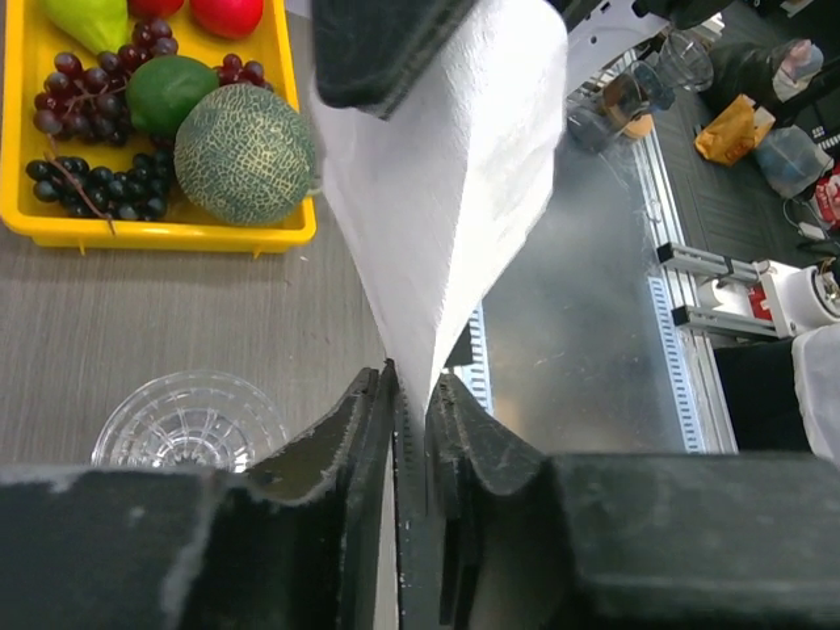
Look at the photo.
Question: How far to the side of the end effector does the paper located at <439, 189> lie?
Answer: Right by 0.3 in.

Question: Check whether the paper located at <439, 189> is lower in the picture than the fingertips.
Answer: No.

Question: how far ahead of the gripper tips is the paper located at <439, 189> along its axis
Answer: 0.3 in.

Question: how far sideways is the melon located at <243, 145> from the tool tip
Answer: Left by 5.3 in.

